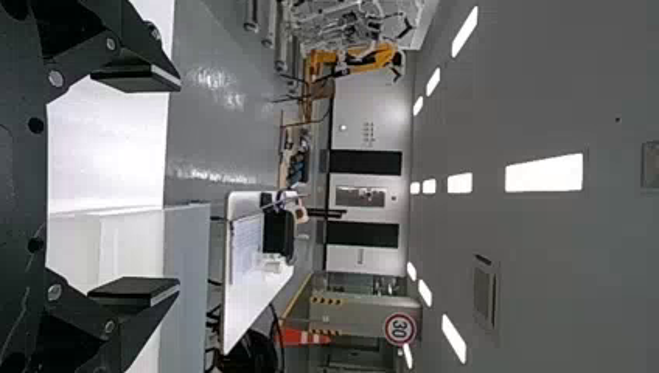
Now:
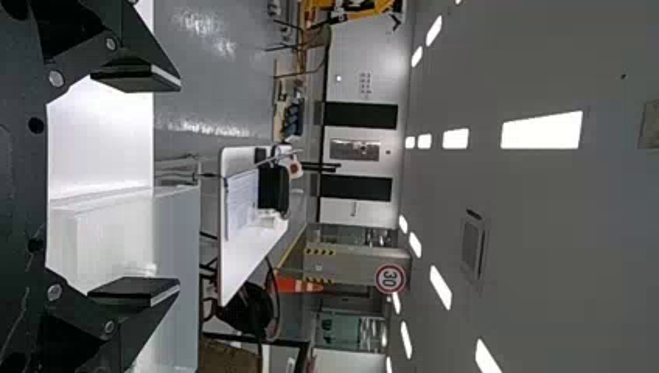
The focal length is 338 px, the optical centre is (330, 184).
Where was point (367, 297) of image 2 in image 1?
[377, 351]
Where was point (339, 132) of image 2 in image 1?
[344, 179]
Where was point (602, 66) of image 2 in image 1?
[596, 110]
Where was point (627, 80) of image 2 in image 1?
[621, 122]
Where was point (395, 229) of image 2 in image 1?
[403, 276]
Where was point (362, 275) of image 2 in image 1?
[371, 326]
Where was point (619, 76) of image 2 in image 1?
[613, 120]
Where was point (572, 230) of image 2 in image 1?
[586, 274]
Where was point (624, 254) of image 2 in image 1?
[643, 298]
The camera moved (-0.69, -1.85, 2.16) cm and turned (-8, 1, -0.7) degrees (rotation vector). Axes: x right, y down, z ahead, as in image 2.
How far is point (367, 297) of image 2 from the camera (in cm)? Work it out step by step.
Match in image 1: (377, 351)
Lens distortion: small
Without the rotation = (377, 351) rotated by (8, -1, 0.7) degrees = (367, 296)
Parallax in y = 296 - 297 = -1 px, too small to triangulate
Depth by eye ≈ 914.1 cm
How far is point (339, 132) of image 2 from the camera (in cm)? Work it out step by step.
Match in image 1: (344, 179)
Lens distortion: small
Without the rotation = (344, 179) rotated by (8, -1, 0.7) degrees = (339, 132)
Parallax in x = 339 - 339 = 0 px, too small to triangulate
Depth by eye ≈ 872.7 cm
